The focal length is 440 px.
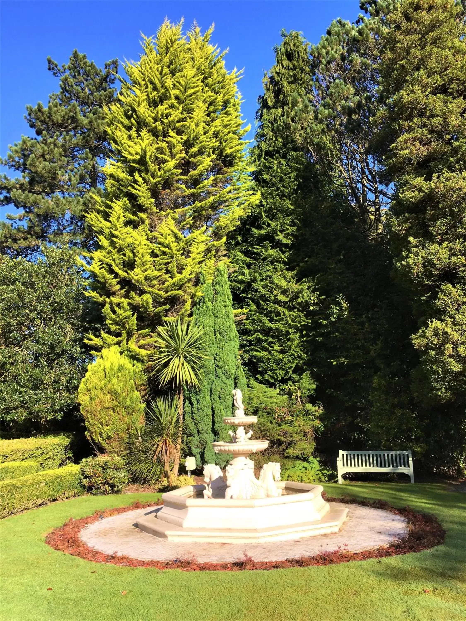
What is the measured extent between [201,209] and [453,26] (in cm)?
967

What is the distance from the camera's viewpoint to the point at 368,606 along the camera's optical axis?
14.5 ft

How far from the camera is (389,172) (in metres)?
13.8

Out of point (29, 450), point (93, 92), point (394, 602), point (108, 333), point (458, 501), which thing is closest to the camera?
point (394, 602)

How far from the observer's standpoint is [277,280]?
53.2 feet

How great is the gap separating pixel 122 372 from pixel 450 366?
9130 millimetres

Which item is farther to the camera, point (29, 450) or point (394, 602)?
point (29, 450)

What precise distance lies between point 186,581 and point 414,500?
6.88 meters

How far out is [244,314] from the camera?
16.7 metres

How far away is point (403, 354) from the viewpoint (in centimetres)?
1514

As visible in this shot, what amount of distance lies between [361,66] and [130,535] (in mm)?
18988

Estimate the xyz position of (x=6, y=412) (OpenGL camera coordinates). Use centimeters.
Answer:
(-702, -315, -1371)

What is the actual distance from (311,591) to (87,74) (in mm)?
25833

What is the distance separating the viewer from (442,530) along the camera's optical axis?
7.39 meters

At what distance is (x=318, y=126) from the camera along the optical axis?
1789cm

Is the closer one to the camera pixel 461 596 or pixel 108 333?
pixel 461 596

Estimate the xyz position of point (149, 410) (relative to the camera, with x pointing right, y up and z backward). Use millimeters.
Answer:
(-2664, -3209, -14180)

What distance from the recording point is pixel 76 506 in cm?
1067

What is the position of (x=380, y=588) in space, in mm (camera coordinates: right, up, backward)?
(1592, -3013, -4789)

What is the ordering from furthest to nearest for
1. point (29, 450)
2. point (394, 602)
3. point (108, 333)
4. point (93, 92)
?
1. point (93, 92)
2. point (108, 333)
3. point (29, 450)
4. point (394, 602)

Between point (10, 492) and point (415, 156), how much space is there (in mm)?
13862

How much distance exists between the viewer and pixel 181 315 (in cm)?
1548

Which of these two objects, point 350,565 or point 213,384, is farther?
point 213,384
